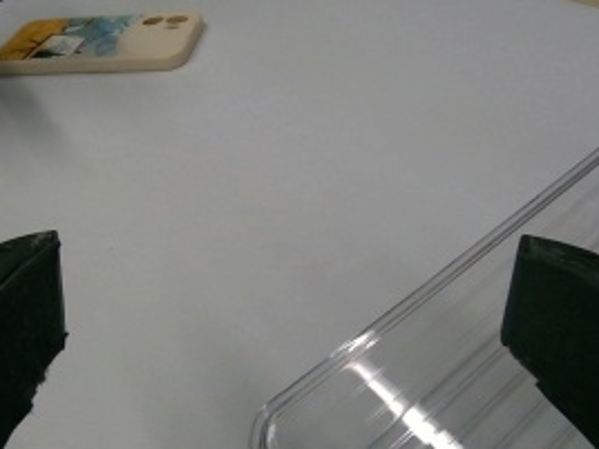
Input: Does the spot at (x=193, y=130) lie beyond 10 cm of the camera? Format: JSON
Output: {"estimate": true}
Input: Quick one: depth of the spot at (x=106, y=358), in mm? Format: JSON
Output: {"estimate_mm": 193}
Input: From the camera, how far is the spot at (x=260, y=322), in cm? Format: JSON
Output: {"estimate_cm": 20.2}
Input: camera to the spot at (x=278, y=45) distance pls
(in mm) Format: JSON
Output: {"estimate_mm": 355}
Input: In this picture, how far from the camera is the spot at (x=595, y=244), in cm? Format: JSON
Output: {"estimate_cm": 21.9}
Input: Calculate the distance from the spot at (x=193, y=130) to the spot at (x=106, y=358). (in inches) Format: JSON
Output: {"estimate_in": 6.0}
